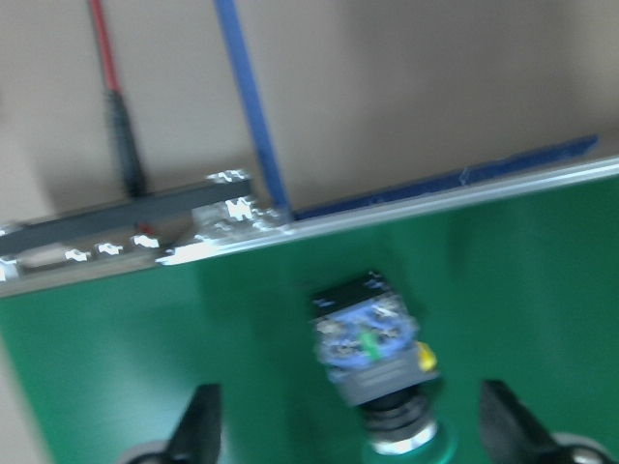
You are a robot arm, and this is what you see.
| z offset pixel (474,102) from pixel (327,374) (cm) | 5.1 |
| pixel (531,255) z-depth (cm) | 19.0 |
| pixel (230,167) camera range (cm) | 24.2 |
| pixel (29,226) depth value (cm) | 17.8 |
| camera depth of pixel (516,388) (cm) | 20.4 |
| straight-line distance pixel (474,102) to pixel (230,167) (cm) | 13.8 |
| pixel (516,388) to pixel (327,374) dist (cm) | 8.7 |
